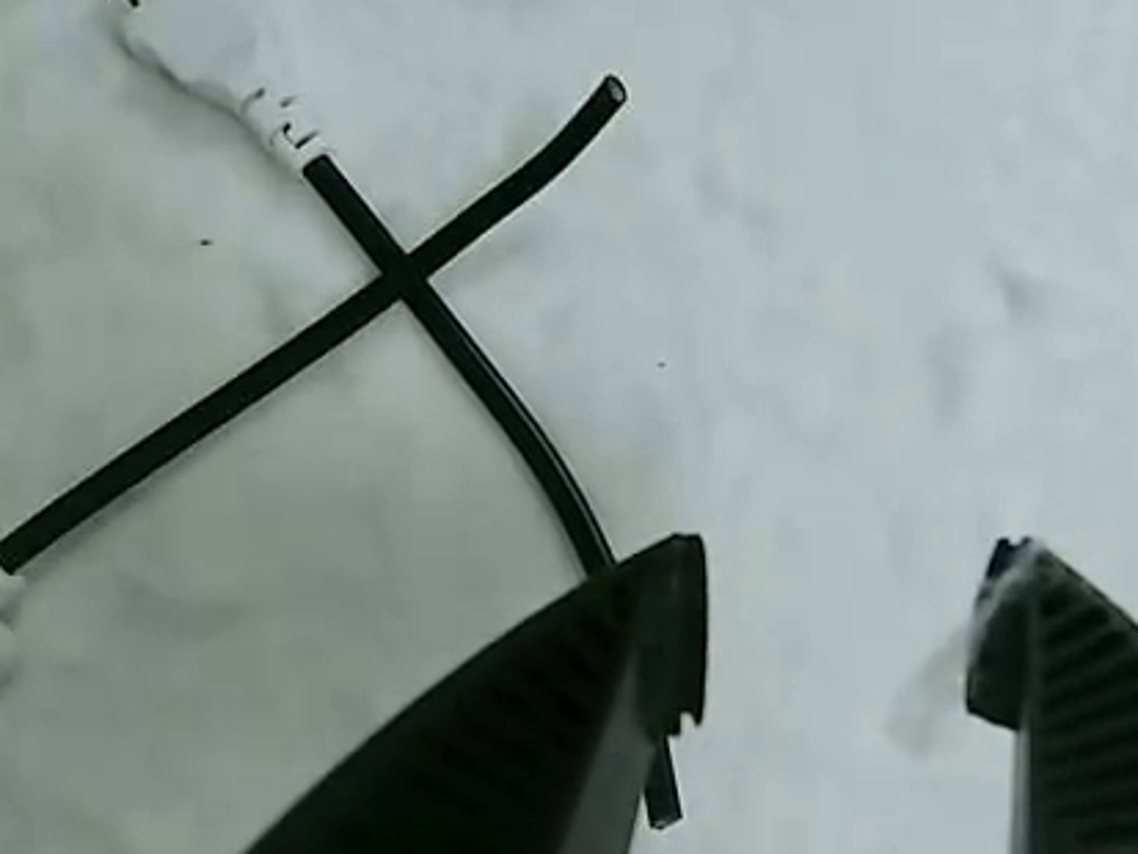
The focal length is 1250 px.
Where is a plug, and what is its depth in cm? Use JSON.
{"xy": [194, 28], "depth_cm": 22.7}
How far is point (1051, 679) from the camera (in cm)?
11.0
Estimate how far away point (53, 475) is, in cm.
21.3
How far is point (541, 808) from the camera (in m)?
0.094
